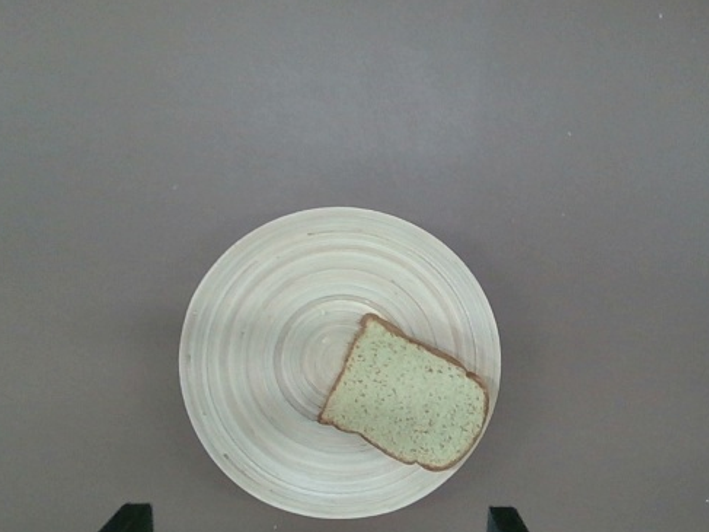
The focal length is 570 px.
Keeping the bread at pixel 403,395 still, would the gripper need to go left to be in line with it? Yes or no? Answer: No.
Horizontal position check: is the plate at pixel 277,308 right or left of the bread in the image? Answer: Left.
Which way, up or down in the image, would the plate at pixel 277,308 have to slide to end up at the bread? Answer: Down.
